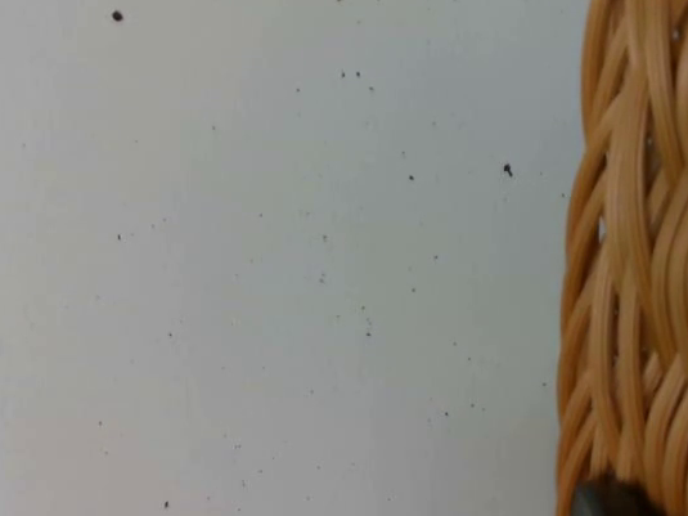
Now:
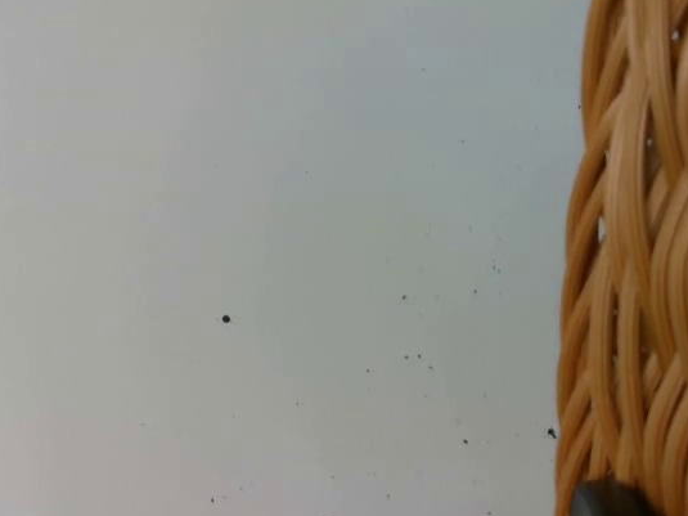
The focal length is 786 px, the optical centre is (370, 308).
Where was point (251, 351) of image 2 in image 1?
[152, 62]
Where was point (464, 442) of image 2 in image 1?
[410, 177]
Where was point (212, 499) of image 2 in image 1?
[120, 237]
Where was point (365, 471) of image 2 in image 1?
[298, 209]
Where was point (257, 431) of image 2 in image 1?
[168, 160]
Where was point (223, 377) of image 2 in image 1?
[119, 93]
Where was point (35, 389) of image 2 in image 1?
out of view
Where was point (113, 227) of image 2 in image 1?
out of view
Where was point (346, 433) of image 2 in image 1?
[274, 164]
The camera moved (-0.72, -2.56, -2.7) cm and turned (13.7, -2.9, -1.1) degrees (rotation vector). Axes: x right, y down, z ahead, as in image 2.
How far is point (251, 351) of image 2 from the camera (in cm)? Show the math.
Match in image 1: (152, 62)
Lens distortion: small
Corrected for the turn = (152, 62) rotated by (-13.7, 2.9, 1.1) degrees = (206, 256)
Disparity in y = 256 - 351 = -95 px
Pixels from centre = 256 - 308 = -52 px
Depth = (focal length · move down - pixels from centre · move ahead) / disparity = (786 · (-2.56) - (-52) · (-2.7)) / (-95) = (-2012.16 - 140.4) / (-95) = -2152.56 / (-95) = 22.7 cm
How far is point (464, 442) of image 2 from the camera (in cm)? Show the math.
Match in image 1: (410, 177)
Lens distortion: small
Corrected for the turn = (410, 177) rotated by (-13.7, 2.9, 1.1) degrees = (450, 367)
Disparity in y = 367 - 442 = -75 px
Pixels from centre = 367 - 308 = 59 px
Depth = (focal length · move down - pixels from centre · move ahead) / disparity = (786 · (-2.56) - 59 · (-2.7)) / (-75) = (-2012.16 - (-159.3)) / (-75) = -1852.86 / (-75) = 24.7 cm
